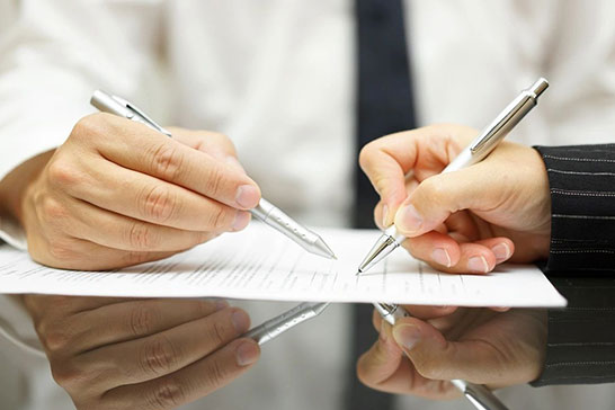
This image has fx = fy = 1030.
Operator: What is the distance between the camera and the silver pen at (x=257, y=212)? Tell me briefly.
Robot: 48.2 centimeters.
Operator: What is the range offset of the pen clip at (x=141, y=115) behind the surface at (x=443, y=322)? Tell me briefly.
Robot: The pen clip at (x=141, y=115) sits 10.9 centimeters further back.
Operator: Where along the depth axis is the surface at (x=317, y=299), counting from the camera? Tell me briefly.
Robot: 42.9 centimeters or so.
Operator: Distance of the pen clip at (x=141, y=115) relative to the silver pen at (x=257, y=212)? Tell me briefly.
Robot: I get 7.8 centimeters.
